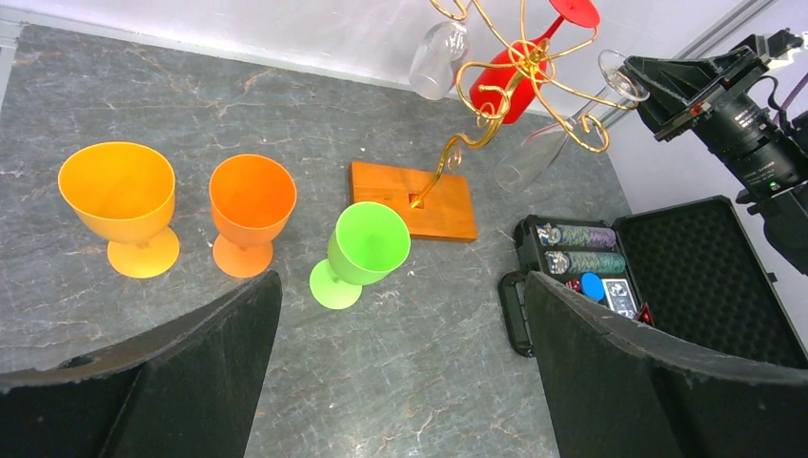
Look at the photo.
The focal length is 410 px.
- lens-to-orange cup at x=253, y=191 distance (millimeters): 459
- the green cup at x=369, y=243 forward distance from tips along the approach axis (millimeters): 221
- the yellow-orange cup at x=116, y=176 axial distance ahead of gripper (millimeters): 215
